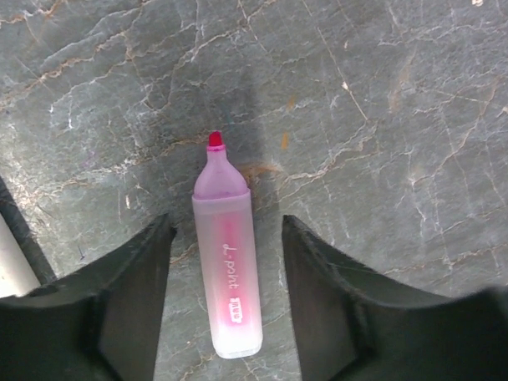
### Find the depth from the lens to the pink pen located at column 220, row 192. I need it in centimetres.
Depth: 14.1 cm.

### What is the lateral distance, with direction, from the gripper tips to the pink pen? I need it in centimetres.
Approximately 0.2 cm to the left.

